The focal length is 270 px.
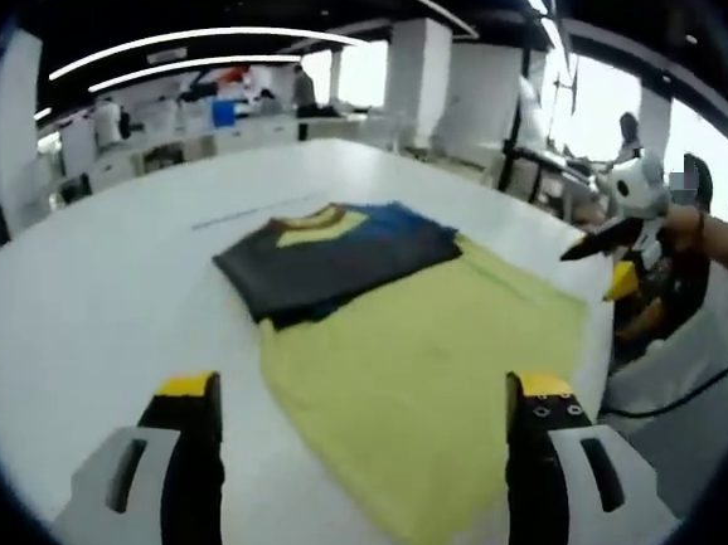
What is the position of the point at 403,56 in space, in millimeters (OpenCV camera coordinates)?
(671, -3589, 3360)

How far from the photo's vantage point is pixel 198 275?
0.293m

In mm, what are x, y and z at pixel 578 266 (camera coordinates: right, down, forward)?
(408, -9, 391)

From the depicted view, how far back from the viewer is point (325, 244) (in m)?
0.364

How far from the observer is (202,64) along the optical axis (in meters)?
3.811

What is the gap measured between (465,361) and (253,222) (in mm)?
374

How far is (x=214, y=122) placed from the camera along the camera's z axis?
180.4cm

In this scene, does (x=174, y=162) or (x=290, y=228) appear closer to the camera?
(x=290, y=228)

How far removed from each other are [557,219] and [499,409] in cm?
62.7

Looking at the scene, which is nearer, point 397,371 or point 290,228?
point 397,371

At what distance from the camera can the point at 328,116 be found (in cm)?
250.8

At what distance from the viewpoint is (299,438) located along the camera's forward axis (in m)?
0.160

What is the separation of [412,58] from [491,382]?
15.549 feet

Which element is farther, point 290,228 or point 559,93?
point 559,93

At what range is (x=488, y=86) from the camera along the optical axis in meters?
3.493

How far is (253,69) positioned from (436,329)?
689.3 cm

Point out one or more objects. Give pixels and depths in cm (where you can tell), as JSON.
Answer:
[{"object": "folded garment", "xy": [331, 261], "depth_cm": 33.0}, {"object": "white table", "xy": [100, 295]}, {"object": "thin strip", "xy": [244, 212], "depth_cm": 44.4}, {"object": "yellow template", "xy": [441, 369], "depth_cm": 21.8}]

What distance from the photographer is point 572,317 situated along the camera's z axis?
0.277 metres
